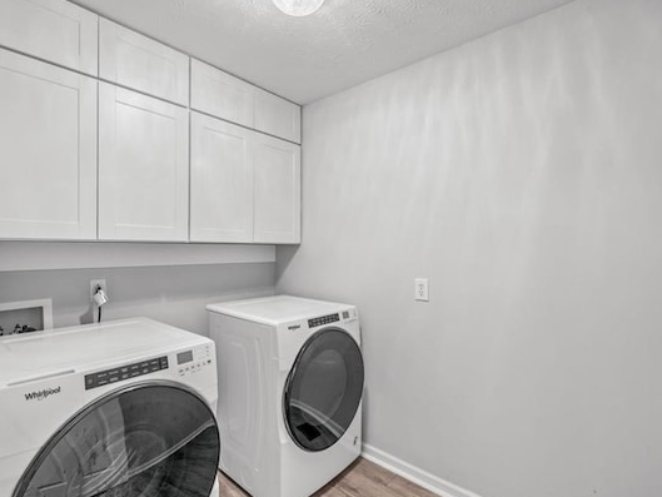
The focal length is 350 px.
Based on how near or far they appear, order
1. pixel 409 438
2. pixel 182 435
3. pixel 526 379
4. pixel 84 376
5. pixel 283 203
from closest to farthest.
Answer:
pixel 84 376
pixel 182 435
pixel 526 379
pixel 409 438
pixel 283 203

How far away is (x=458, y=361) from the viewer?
181 centimetres

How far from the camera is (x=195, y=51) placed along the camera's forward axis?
1793 millimetres

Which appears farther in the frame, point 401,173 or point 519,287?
point 401,173

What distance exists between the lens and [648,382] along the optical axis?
4.49 ft

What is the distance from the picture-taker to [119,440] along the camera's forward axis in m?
1.09

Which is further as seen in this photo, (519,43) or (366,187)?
(366,187)

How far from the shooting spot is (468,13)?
5.12ft

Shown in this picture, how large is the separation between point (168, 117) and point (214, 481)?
65.6 inches

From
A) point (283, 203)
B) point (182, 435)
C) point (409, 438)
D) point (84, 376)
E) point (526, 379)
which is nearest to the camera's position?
point (84, 376)

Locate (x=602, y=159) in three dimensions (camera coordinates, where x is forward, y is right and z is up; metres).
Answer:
(1.46, 1.08, 0.35)

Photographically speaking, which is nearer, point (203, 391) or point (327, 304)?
point (203, 391)

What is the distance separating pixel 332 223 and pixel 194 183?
902mm

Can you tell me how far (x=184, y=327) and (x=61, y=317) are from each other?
629 mm

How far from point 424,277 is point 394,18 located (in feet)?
4.09

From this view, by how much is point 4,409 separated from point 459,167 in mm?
1973

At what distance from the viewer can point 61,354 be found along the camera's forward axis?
1163 mm

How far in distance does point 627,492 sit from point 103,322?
93.7 inches

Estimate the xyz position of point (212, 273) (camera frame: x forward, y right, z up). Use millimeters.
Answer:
(2245, -780, -164)

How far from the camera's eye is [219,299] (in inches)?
89.4

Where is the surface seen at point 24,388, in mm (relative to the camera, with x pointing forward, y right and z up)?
(942, -867, -396)

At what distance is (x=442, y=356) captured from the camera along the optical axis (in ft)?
6.12

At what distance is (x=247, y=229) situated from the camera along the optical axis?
212cm
